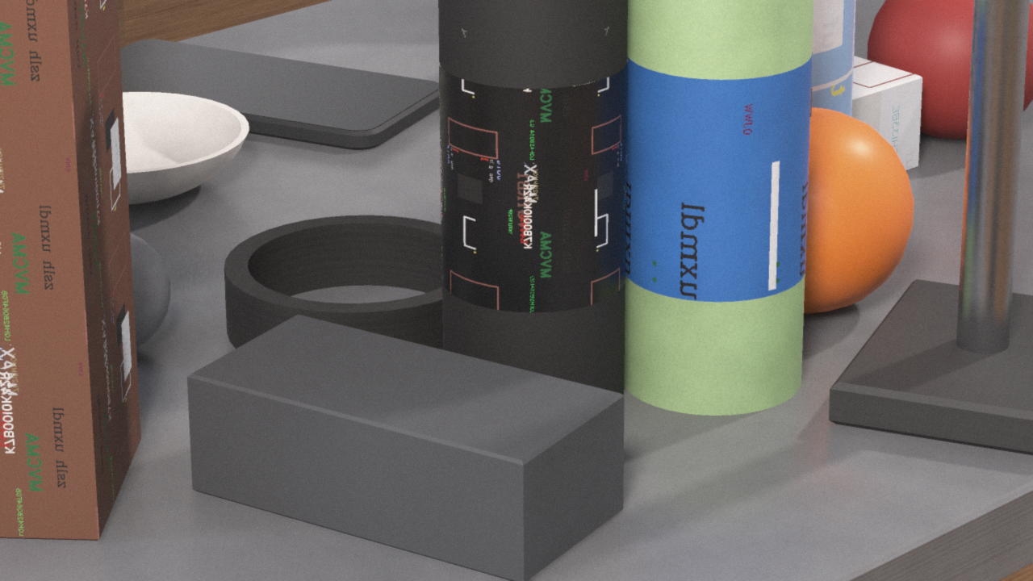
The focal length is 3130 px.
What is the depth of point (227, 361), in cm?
96.2
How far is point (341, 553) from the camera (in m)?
0.929
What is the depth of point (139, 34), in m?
3.900
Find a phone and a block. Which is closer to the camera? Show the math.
Phone: pixel (284, 92), depth ≈ 130.5 cm
Block: pixel (408, 445), depth ≈ 91.5 cm
Depths: 91.5 < 130.5
Closer to the camera: block
